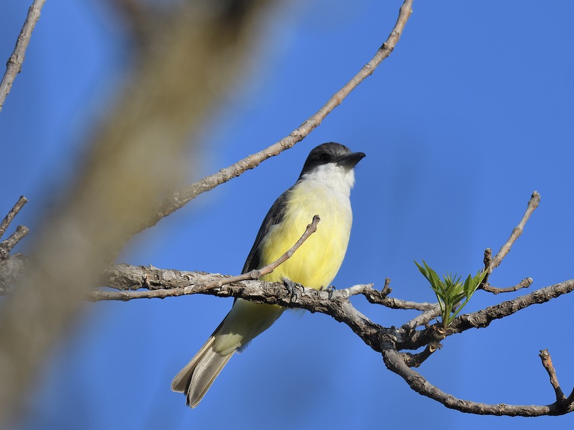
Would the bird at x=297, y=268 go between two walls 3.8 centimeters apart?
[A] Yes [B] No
B
